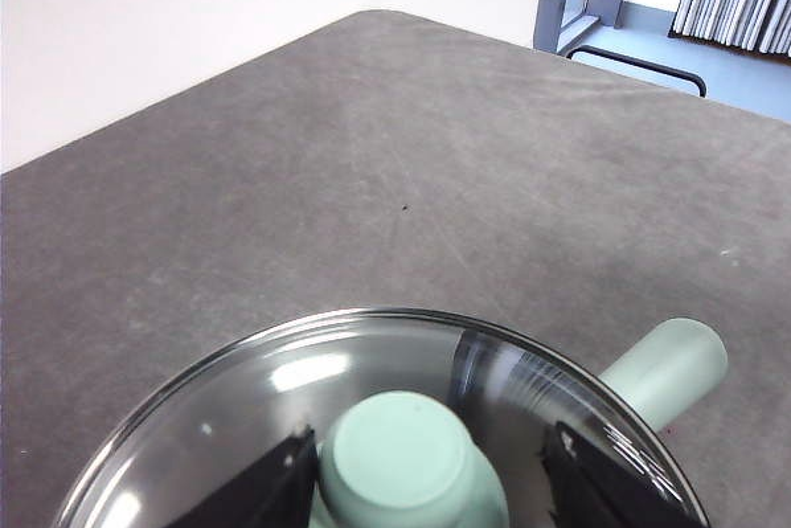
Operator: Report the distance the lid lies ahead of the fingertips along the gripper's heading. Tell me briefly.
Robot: 6.2 centimetres more.
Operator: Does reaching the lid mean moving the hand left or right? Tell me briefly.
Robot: Left, judging by the image.
